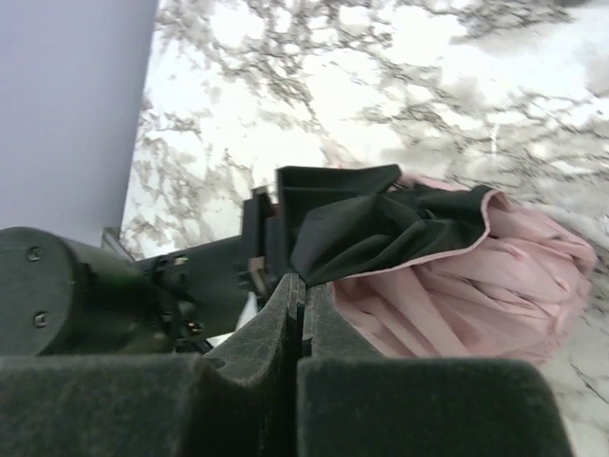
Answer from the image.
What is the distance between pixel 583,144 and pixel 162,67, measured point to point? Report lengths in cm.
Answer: 53.2 cm
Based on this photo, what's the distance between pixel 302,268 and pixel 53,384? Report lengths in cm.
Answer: 14.4 cm
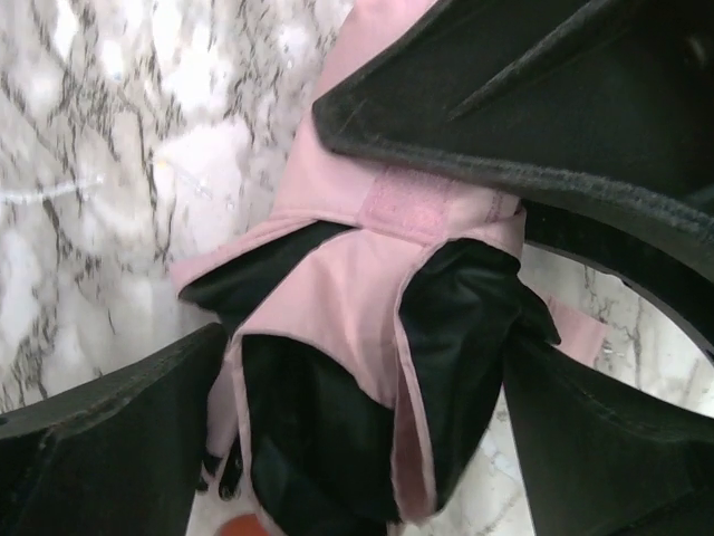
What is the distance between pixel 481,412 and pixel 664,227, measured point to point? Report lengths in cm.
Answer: 5.5 cm
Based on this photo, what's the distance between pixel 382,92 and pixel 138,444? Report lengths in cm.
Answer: 9.0 cm
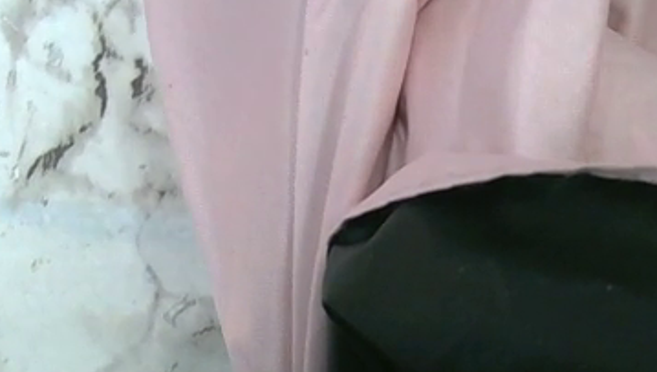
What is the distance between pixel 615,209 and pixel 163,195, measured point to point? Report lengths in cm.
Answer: 10.7 cm
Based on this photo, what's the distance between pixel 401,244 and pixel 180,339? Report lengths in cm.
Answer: 9.3 cm
